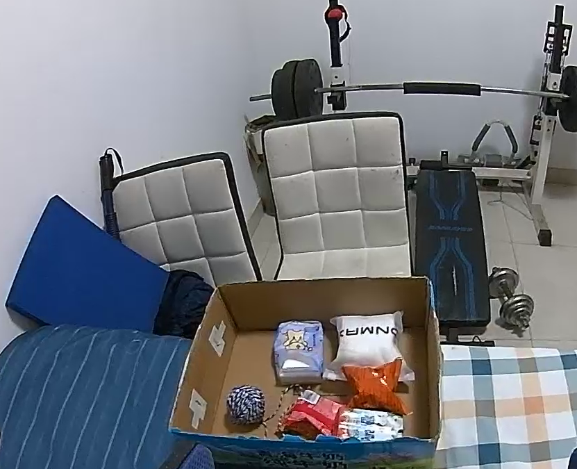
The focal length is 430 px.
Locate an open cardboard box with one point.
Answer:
(430, 369)

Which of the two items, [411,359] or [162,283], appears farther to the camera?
[162,283]

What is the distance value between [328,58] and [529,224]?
130.6cm

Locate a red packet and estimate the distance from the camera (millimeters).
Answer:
(316, 414), 529 millimeters

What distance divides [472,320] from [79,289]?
1.24 m

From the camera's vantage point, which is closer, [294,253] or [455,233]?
[294,253]

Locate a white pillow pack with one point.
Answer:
(369,340)

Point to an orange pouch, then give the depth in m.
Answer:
[375,385], 0.511 m

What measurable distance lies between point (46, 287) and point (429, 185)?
161.4 centimetres

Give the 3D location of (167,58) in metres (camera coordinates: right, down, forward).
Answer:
(-0.461, -0.644, 1.430)

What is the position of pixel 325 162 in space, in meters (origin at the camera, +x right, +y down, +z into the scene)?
(0.099, -0.201, 1.191)

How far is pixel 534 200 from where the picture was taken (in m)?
1.91

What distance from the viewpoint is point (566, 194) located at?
1998 mm

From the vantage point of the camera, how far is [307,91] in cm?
180.9

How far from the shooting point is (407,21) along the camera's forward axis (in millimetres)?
1855

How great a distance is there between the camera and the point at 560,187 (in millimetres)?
2065

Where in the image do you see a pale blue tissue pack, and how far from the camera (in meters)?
[296,348], 0.623 meters

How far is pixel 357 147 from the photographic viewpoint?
1.15m

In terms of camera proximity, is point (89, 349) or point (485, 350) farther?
point (89, 349)

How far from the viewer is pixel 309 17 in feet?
6.43

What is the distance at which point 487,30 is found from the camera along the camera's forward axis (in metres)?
1.76

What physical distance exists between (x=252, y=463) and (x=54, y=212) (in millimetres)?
779

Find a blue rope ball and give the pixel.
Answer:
(246,404)
